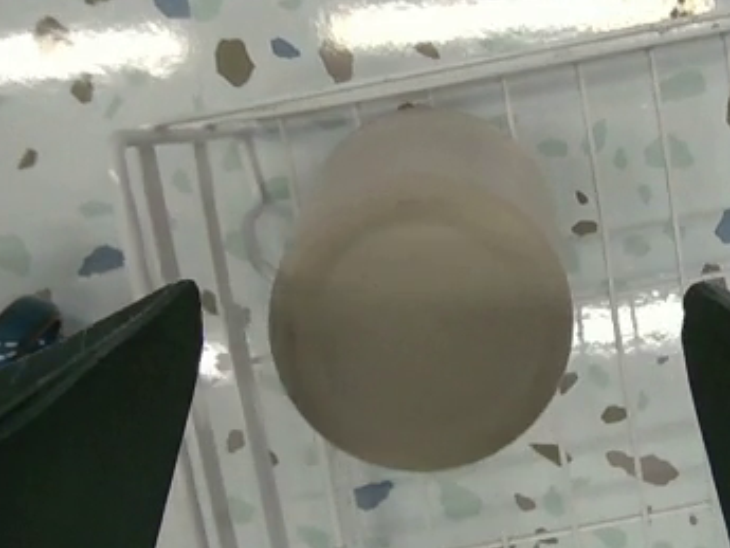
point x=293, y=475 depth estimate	36.0 cm
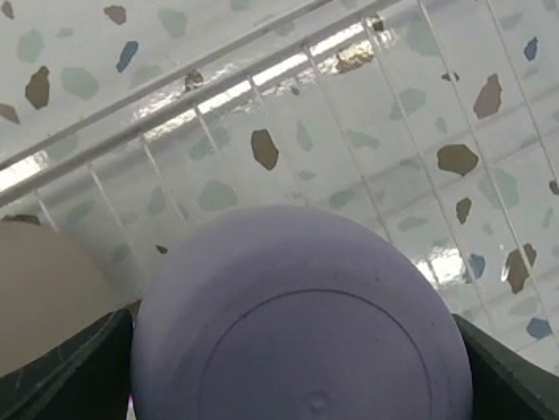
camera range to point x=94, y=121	31.3 cm
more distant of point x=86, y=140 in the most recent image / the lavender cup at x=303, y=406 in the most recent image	point x=86, y=140 in the most recent image
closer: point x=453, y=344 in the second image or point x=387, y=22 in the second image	point x=453, y=344 in the second image
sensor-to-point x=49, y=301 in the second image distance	23.3 cm
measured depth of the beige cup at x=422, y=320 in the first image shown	16.3 cm
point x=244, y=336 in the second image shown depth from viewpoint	10.4 cm
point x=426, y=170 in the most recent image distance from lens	31.9 cm
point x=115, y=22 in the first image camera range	32.9 cm
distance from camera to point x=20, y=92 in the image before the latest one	33.7 cm
